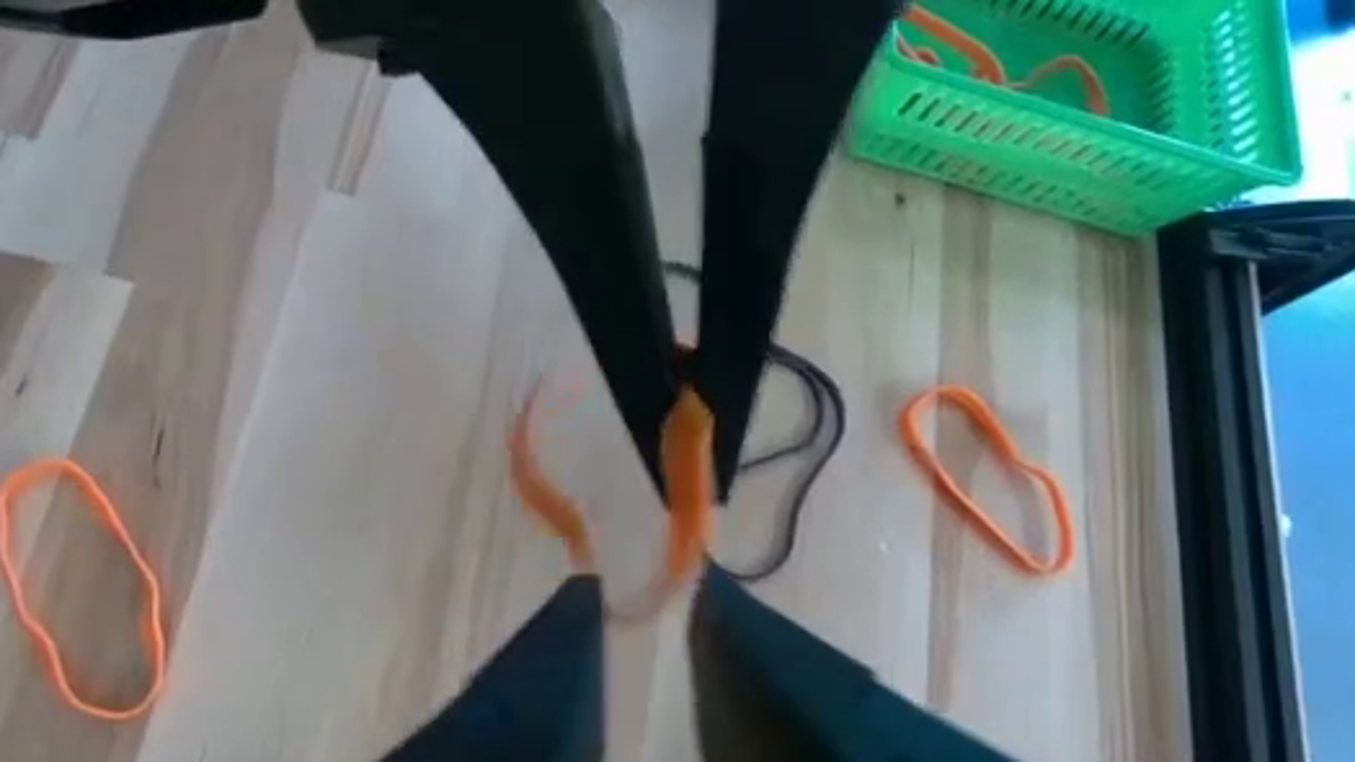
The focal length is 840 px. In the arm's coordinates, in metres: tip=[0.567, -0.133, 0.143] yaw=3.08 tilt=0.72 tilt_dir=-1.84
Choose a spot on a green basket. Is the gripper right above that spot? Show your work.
Green basket: pixel (1126, 169)
Spot straight below the gripper: (526, 690)
Error right in the picture: about 0.201 m
Error up in the picture: about 0.175 m
Picture right, in the arm's axes = (cos(yaw), sin(yaw)) = (cos(3.08), sin(3.08)) = (-0.998, 0.062)
Picture up, in the arm's axes = (-sin(yaw), cos(yaw)) = (-0.062, -0.998)
Move = error right * picture right + error up * picture up = 0.201 * (-0.998, 0.062) + 0.175 * (-0.062, -0.998) = (-0.211, -0.162) m
Target = tip + move = (0.567, -0.133) + (-0.211, -0.162) = (0.356, -0.295) m
Length of the move = sqrt((-0.211)^2 + (-0.162)^2) = 0.266 m
Lined up (within 0.02 m)? 0.266 >= 0.02, so no
